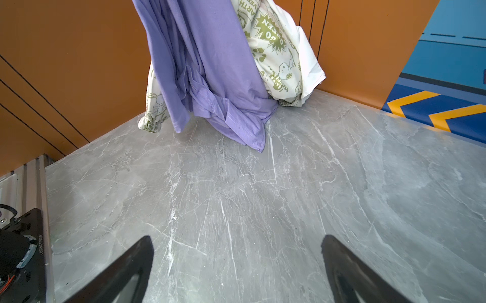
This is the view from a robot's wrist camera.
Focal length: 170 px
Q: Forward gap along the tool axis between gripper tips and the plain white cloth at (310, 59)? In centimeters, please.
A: approximately 34 cm
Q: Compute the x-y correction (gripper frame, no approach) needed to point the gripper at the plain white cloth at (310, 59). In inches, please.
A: right 6 in / up 3 in
